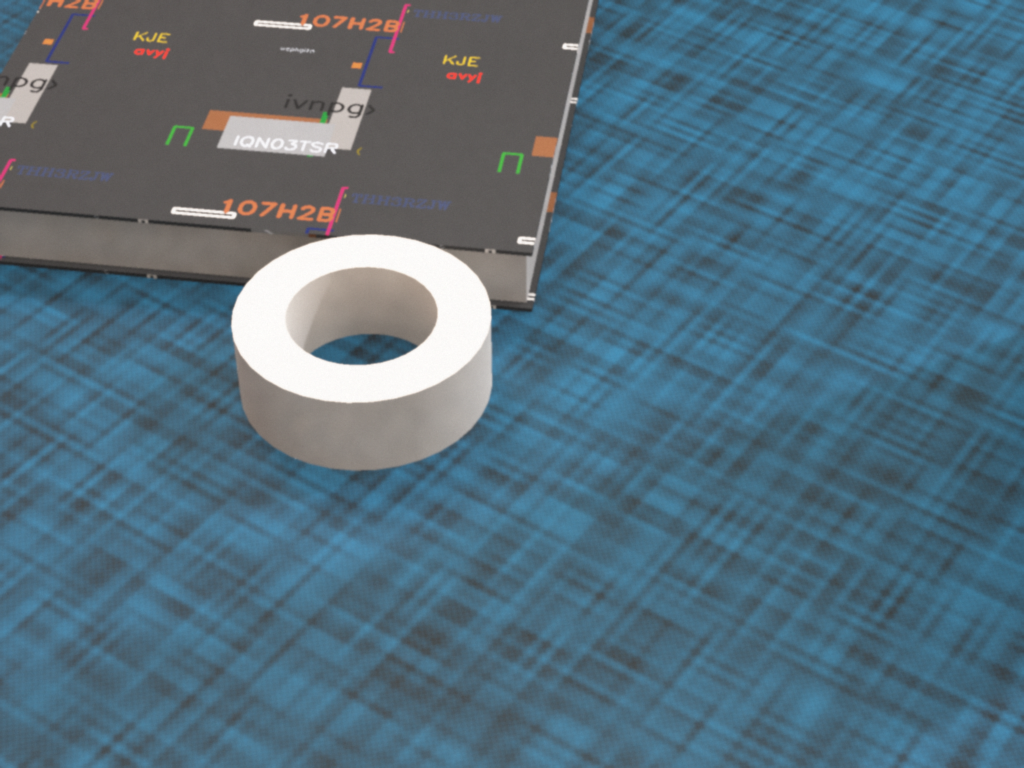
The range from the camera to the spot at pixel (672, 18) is 55 centimeters.
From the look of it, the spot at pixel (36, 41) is 51 centimeters from the camera.
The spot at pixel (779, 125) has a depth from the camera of 51 centimeters.
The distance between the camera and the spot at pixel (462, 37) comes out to 51 centimeters.
